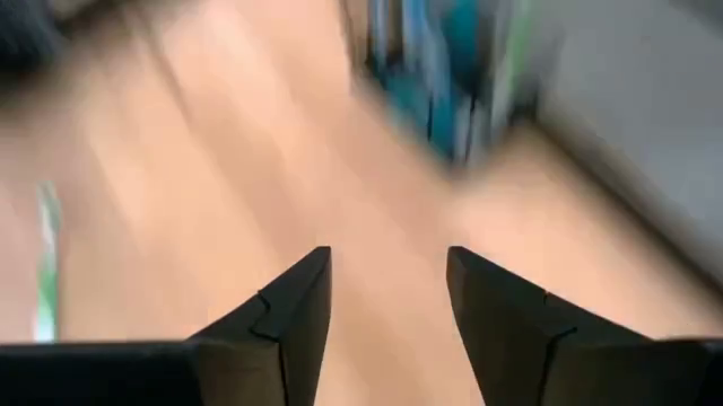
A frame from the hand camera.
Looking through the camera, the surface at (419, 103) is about 12 in away.
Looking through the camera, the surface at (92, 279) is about 13 in away.
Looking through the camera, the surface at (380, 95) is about 13 in away.
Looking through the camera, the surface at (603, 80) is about 13 in away.
